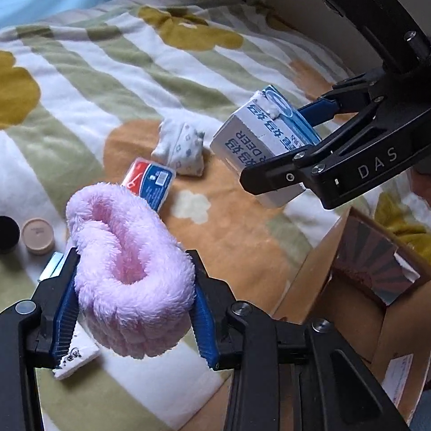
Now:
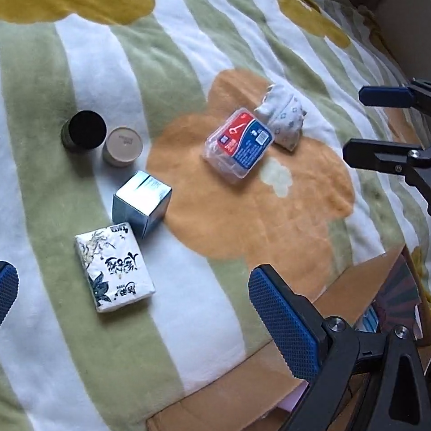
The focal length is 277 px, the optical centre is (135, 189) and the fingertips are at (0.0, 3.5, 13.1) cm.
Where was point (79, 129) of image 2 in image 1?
out of view
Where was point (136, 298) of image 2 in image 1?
[85, 360]
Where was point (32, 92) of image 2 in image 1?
out of view
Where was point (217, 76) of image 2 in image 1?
[107, 139]
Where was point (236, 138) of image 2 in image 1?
[135, 190]
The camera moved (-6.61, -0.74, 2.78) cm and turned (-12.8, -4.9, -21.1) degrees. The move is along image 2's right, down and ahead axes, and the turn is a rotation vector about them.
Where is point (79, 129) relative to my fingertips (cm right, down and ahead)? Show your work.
In image 1: out of view, so can't triangulate
Depth ≈ 22.7 cm
Right of the camera ≈ -4.8 cm
Down from the camera ≈ -5.1 cm
Offset = (right, down, depth) - fingertips = (-4.8, -5.1, 22.7) - (0.0, 3.5, 13.1) = (-4.8, -8.6, 9.6) cm
Between the fingers? no
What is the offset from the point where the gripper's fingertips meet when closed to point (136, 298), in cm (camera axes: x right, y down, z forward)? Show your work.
In image 1: (85, 360)
Lens distortion: too large to triangulate
Depth ≈ 19.8 cm
Right of the camera ≈ 0.1 cm
Down from the camera ≈ 8.2 cm
Offset = (right, down, depth) - fingertips = (0.1, 8.2, 19.8) - (0.0, 3.5, 13.1) = (0.1, 4.7, 6.7) cm
Between the fingers? no
